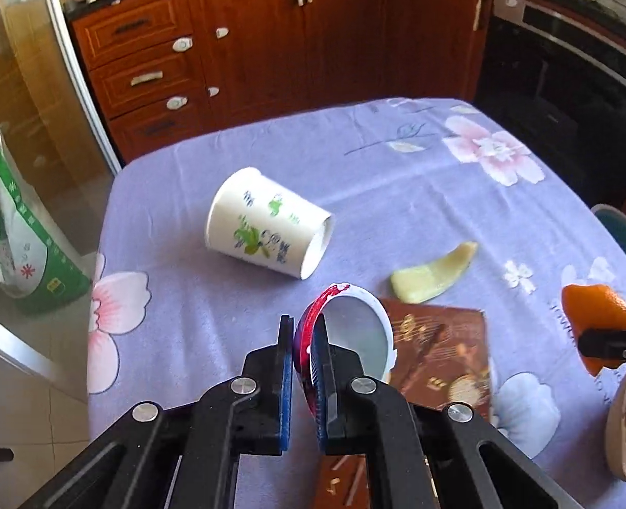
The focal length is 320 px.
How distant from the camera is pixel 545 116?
63.9cm

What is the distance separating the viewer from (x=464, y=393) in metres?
0.168

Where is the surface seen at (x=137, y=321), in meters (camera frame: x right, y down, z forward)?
(-0.145, 0.057, 0.228)

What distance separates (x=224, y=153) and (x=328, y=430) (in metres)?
0.368

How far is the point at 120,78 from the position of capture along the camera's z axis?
33.08 inches

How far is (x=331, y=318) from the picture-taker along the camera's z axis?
0.442ft

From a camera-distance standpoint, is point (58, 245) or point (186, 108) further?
point (186, 108)

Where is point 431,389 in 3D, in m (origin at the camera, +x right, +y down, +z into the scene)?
(0.074, 0.083, 0.172)

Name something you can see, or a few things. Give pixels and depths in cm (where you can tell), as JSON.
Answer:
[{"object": "flowered tablecloth", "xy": [410, 181], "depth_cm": 32.8}, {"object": "black oven", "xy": [563, 84]}]

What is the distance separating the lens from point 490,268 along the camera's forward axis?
253mm

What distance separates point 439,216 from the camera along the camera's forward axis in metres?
0.294

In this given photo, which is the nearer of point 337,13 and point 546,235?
point 546,235

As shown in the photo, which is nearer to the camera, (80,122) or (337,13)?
(80,122)

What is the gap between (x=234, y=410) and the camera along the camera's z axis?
2.61 inches

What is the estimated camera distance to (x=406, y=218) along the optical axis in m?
0.292

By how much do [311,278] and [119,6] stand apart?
1122 mm

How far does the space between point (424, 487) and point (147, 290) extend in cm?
26.4

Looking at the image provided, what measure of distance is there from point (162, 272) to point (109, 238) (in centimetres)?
9.5
